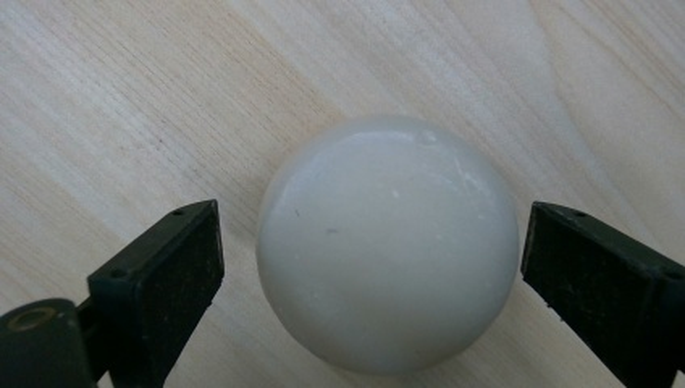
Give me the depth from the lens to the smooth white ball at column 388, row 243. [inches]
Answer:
3.2
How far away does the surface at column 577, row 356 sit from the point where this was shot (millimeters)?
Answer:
122
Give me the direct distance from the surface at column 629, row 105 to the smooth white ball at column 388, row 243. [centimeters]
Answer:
9.9
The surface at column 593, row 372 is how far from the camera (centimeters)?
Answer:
12.2
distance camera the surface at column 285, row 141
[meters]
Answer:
0.116
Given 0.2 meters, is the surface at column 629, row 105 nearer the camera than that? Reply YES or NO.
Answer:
YES
